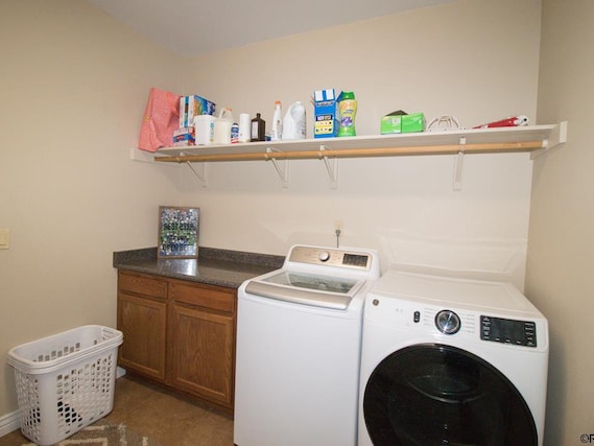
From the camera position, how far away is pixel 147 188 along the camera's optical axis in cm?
233

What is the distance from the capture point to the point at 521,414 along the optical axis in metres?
1.02

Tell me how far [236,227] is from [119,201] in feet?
2.88

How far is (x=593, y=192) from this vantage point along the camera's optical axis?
1.00 m

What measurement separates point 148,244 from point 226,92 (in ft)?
4.63

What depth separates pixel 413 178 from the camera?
6.04 ft

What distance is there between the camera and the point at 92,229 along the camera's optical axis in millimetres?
1960

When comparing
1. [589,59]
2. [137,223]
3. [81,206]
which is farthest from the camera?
[137,223]

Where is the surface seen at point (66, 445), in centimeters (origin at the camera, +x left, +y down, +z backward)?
(121, 117, -150)

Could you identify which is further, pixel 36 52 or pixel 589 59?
pixel 36 52

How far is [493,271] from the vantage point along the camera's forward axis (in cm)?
169

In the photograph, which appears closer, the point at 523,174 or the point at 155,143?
the point at 523,174

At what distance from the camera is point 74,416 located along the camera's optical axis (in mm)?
1589

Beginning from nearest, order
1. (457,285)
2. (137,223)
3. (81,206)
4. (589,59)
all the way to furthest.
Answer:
(589,59), (457,285), (81,206), (137,223)

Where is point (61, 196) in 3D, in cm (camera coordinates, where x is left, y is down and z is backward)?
(147, -16, -178)

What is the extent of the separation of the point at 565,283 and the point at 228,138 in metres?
1.93

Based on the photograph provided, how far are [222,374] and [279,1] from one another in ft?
7.52

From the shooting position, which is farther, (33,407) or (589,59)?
(33,407)

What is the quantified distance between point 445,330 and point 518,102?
1351mm

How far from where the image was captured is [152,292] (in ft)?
6.42

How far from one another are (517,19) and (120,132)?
258 centimetres

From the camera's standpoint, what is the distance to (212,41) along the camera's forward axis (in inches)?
89.9

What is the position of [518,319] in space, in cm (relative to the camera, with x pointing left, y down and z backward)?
(-79, 34, -106)
